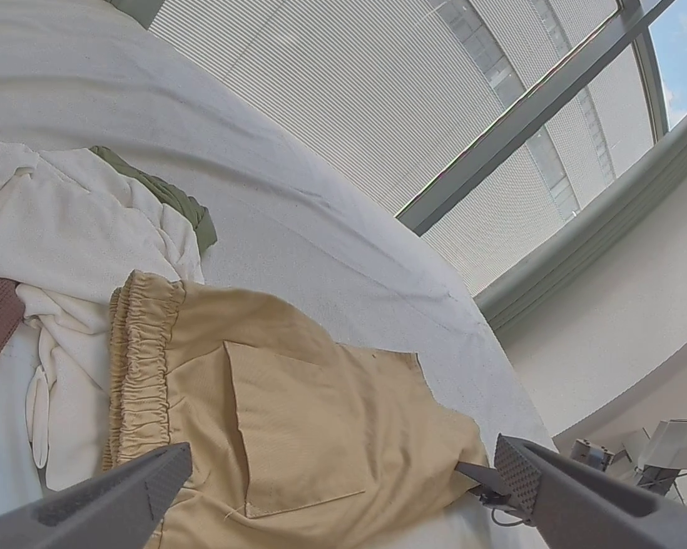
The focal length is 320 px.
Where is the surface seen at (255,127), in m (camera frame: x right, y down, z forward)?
(-0.236, -0.400, 0.817)

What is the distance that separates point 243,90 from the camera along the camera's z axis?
1.04 metres

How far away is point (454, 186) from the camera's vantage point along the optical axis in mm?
1416

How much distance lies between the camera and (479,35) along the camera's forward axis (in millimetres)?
1073

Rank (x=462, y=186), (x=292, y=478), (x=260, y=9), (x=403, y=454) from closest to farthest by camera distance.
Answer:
(x=292, y=478)
(x=403, y=454)
(x=260, y=9)
(x=462, y=186)

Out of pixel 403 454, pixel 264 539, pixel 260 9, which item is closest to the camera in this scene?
pixel 264 539

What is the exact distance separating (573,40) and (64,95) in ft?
6.04

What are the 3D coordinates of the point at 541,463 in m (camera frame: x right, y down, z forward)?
(0.052, 0.049, 0.069)

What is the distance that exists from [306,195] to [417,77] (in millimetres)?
844

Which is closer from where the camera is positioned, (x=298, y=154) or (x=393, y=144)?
(x=298, y=154)

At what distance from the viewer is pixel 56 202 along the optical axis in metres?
0.19

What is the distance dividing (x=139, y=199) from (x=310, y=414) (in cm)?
24.7

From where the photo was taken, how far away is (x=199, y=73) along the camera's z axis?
0.81 m

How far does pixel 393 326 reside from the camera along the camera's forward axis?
0.59 meters

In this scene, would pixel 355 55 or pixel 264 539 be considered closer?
pixel 264 539

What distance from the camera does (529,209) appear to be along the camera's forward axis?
156.7 cm

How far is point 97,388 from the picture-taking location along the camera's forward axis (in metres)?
0.15

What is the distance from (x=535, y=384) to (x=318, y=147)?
184.0cm

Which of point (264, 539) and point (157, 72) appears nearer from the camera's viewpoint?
point (264, 539)

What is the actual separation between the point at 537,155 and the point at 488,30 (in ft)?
2.00

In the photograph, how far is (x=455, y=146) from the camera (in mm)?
1389

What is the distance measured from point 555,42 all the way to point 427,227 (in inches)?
42.18

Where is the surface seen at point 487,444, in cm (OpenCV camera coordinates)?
(27.6, 32.1, 54.0)
